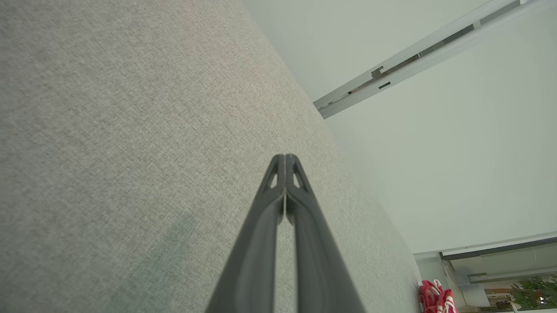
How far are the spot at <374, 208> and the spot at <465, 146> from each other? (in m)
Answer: 0.49 metres
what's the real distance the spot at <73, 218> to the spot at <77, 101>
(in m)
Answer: 0.07 metres
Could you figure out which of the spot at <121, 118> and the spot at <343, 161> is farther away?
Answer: the spot at <343, 161>
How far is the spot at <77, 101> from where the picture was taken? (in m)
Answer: 0.12 metres
